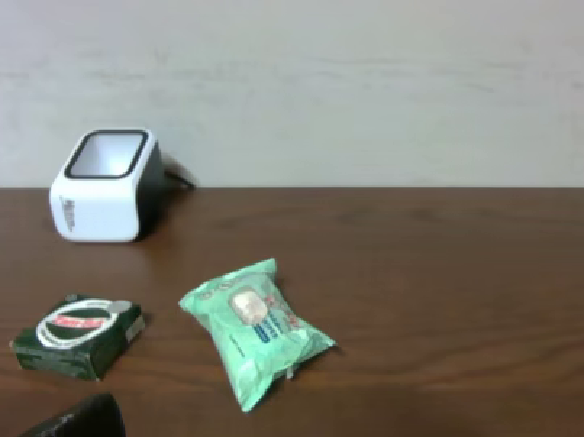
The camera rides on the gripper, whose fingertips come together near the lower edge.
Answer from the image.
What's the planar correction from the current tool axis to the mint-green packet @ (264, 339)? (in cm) Left 5.8 centimeters, then down 10.8 centimeters
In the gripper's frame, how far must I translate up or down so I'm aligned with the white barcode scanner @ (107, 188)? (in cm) Down 5.7 centimeters
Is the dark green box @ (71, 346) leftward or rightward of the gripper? Left
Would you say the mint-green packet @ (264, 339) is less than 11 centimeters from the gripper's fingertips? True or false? False
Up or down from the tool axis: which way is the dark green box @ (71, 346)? Down
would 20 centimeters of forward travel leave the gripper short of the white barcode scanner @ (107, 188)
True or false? True
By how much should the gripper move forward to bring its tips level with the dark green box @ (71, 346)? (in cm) 19.0 centimeters
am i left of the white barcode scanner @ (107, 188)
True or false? False
